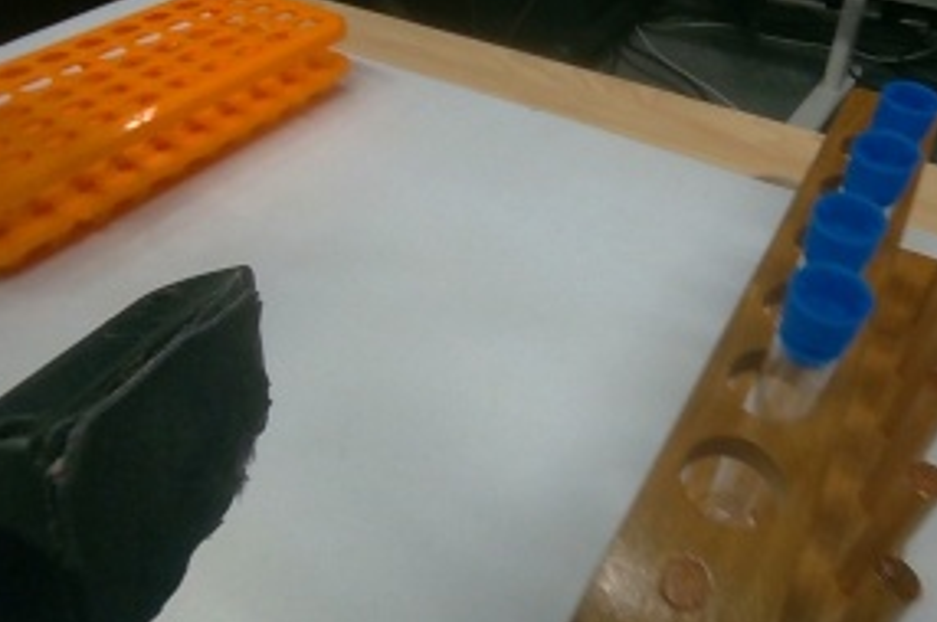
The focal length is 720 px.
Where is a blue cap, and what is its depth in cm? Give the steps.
Location: (830, 302)
Endpoints: (797, 363), (843, 269)
Apparent size = √((843 − 797)² + (363 − 269)²) = 105 px
Physical size ≈ 2.2 cm
Distance from the camera = focal length × physical size / apparent size = 720 × 2.2 / 105 = 15.1 cm
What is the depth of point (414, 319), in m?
0.311
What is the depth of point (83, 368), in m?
0.064
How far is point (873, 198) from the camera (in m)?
0.182
